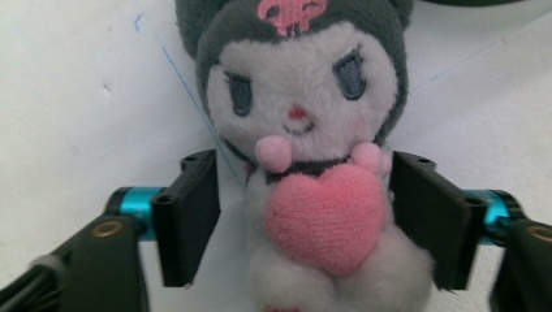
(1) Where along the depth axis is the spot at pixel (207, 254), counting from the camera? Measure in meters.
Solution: Around 0.121 m.
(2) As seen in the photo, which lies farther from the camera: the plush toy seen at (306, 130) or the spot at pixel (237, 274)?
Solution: Probably the spot at pixel (237, 274).
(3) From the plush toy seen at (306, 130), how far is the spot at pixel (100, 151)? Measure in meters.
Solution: It's about 0.105 m.
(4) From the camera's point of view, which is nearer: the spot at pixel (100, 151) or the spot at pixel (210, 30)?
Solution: Pretty sure it's the spot at pixel (210, 30).
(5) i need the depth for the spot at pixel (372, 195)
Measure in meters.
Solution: 0.065 m.
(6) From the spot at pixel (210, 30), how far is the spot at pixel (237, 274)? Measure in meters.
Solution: Best guess: 0.095 m.
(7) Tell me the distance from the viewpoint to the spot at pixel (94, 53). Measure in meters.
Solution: Approximately 0.133 m.
